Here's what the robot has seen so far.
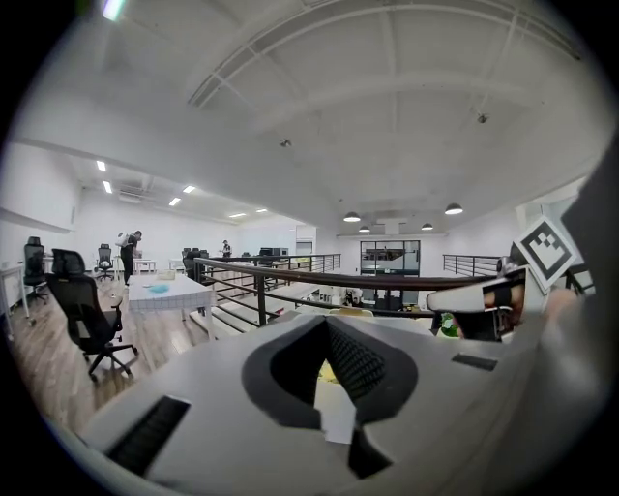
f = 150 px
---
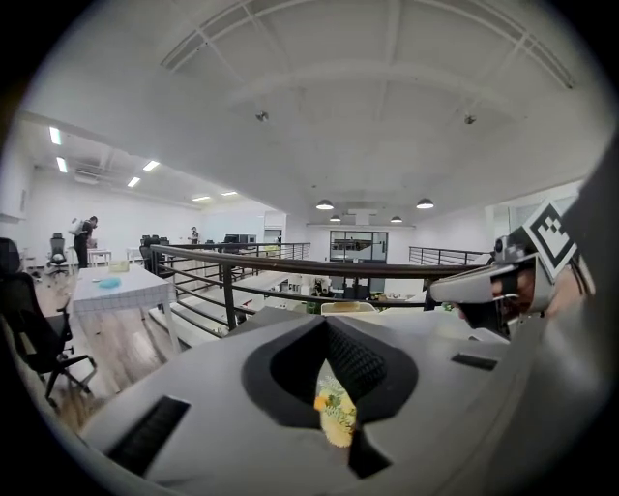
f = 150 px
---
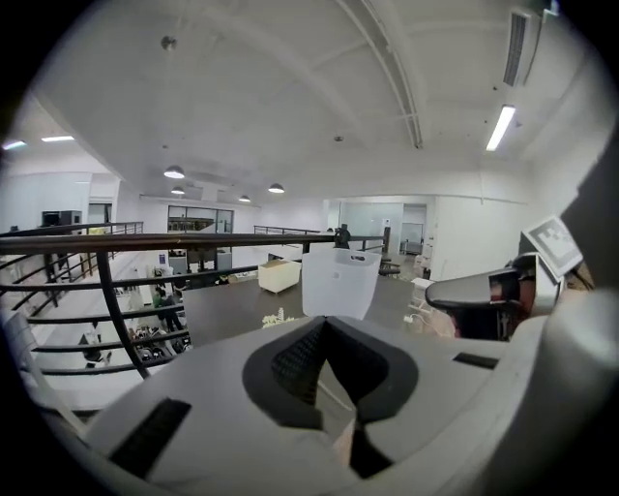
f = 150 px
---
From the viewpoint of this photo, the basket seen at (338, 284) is 45 centimeters away.
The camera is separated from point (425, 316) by 169 centimeters.
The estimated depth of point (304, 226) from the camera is 519 centimeters.
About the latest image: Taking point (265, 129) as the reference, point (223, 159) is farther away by 83 centimeters.
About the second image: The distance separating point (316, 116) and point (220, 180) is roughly 206 centimeters.
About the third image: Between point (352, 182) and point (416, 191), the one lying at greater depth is point (352, 182).
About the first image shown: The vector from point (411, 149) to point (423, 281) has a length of 325 centimeters.
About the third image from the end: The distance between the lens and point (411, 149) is 248 centimeters.
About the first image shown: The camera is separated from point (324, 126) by 222 centimeters.
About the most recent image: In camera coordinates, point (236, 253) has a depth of 722 centimeters.
